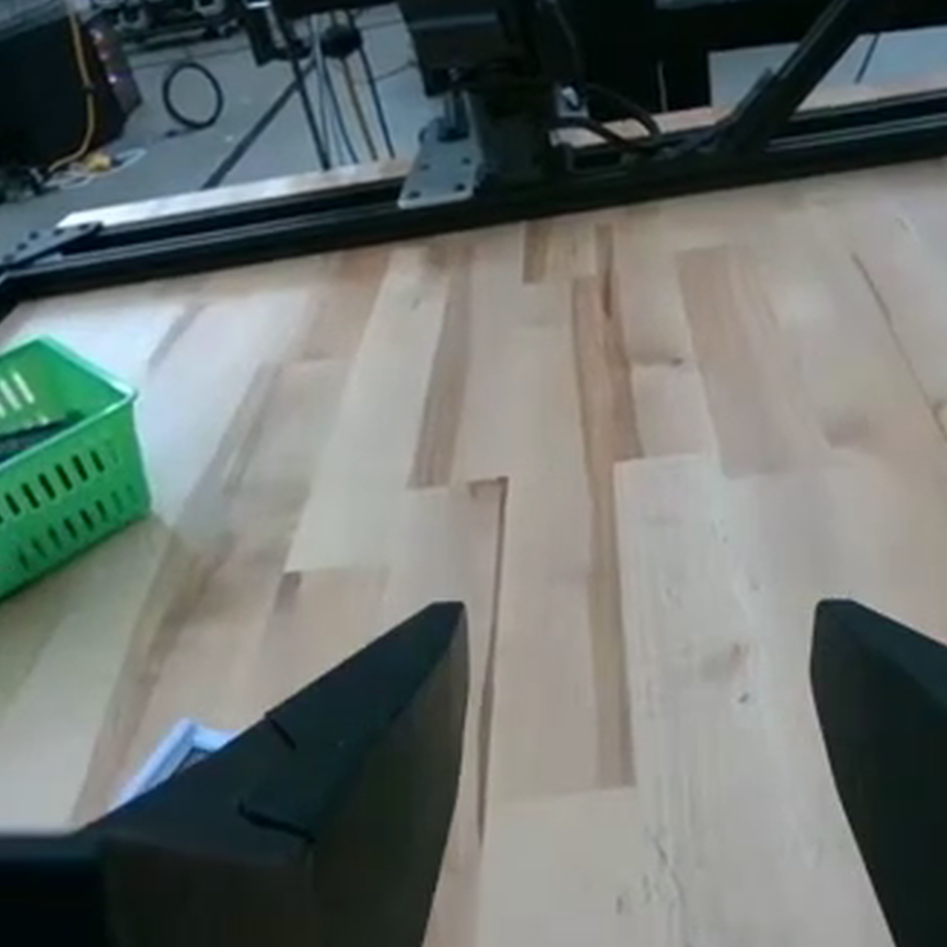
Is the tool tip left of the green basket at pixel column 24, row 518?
Nope
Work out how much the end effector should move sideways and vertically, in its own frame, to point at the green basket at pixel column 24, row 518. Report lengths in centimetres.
left by 22.2 and down by 8.8
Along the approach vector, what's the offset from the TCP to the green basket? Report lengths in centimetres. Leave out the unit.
24.2
